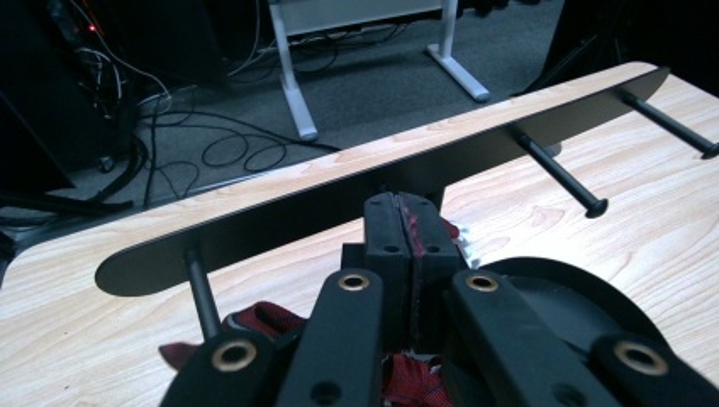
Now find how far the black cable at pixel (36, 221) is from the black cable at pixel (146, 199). 13.3 inches.
